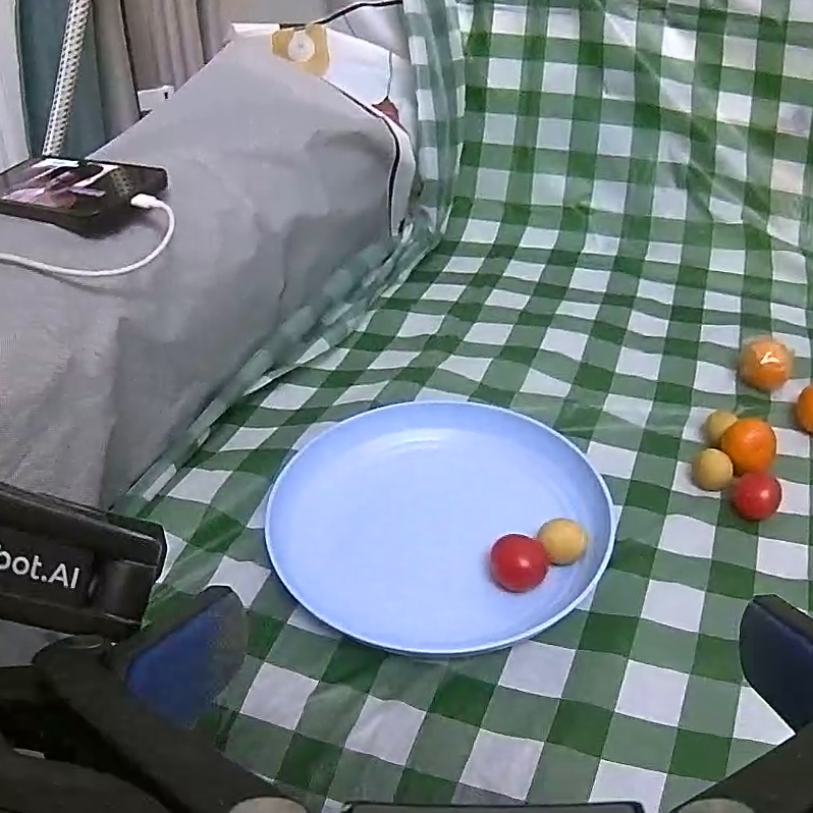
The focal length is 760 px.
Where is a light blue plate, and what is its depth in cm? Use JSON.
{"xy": [379, 531], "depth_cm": 43.7}
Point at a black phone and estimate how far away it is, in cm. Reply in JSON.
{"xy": [70, 197], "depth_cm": 42.4}
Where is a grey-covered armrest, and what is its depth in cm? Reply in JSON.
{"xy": [94, 307], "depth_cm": 39.6}
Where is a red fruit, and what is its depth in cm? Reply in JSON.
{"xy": [519, 561], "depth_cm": 39.9}
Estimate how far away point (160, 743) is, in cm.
6.6
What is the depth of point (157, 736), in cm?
6.7
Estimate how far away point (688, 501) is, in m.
0.47
